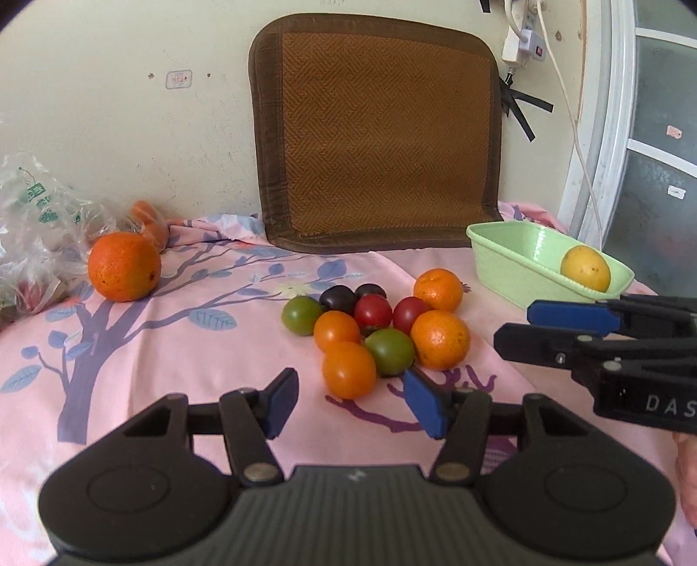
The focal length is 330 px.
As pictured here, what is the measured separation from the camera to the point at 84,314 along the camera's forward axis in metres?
0.210

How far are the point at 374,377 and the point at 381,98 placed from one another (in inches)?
14.79

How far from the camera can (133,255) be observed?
0.222 metres

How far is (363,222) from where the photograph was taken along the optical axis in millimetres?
443

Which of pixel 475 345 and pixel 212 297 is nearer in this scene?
pixel 475 345

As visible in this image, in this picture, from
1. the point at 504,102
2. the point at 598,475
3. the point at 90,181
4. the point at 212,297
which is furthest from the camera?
the point at 504,102

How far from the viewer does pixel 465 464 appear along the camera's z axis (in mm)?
61

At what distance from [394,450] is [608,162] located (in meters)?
0.710

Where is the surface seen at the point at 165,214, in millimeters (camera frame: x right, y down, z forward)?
(-258, -115, 373)

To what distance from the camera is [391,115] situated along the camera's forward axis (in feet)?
1.295

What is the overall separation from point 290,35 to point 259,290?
31.9 centimetres

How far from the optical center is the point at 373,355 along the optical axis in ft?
0.618

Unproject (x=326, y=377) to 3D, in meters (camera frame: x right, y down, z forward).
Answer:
(-0.016, 0.042, 0.173)

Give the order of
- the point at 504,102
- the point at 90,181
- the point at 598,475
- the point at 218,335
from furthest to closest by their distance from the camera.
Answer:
the point at 504,102
the point at 90,181
the point at 218,335
the point at 598,475

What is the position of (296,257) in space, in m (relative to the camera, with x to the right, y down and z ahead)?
(-0.067, -0.048, 0.356)

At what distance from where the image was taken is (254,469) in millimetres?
60

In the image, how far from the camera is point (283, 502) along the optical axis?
0.049 m

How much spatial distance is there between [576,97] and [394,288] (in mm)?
656

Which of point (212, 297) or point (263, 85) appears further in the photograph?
point (263, 85)

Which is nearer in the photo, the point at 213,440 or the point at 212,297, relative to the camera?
the point at 213,440

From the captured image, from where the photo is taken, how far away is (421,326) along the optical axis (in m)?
0.195

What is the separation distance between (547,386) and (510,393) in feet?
0.117

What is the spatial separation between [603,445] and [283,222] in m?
0.420
